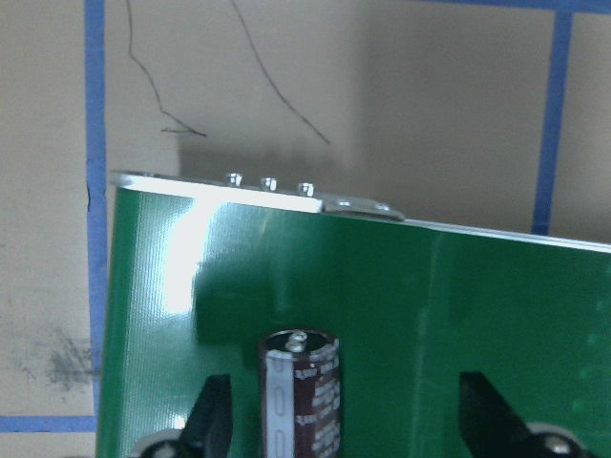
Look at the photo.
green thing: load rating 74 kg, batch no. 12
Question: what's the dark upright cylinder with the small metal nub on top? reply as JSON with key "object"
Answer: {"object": "battery"}

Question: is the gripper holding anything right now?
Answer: no, nothing held

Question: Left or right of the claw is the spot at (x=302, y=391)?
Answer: left

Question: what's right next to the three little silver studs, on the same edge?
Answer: a flat metal tab

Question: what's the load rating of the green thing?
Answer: 74 kg

